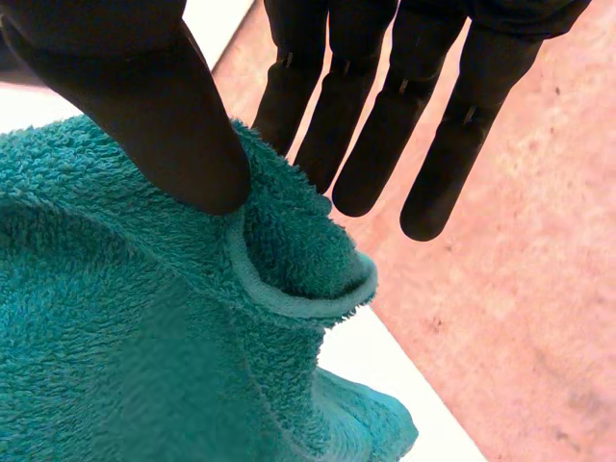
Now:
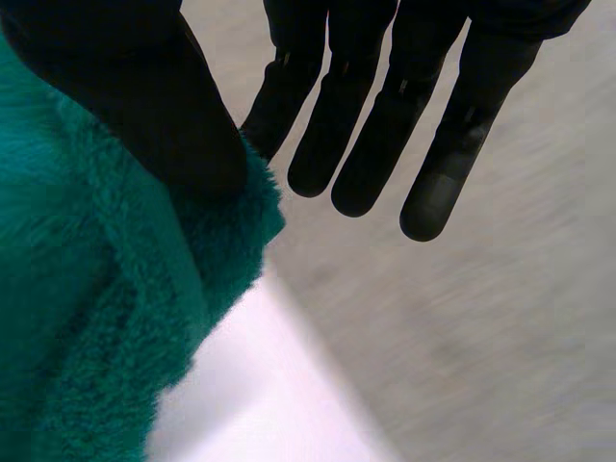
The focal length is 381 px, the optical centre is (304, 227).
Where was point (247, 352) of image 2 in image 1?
[393, 389]
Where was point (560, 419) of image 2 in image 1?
out of view
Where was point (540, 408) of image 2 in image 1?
out of view
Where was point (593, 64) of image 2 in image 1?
out of view
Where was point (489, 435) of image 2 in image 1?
out of view
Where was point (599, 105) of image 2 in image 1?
out of view
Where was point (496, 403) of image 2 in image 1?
out of view
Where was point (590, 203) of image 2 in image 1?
out of view
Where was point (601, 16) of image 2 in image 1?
out of view
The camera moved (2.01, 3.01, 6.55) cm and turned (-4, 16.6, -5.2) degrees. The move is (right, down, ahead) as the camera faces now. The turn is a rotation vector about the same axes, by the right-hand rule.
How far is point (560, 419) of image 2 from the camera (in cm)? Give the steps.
Same point in image 1: out of view, so can't triangulate
Estimated depth ≈ 45.3 cm
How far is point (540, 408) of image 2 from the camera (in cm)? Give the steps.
Same point in image 1: out of view, so can't triangulate
Estimated depth ≈ 46.0 cm
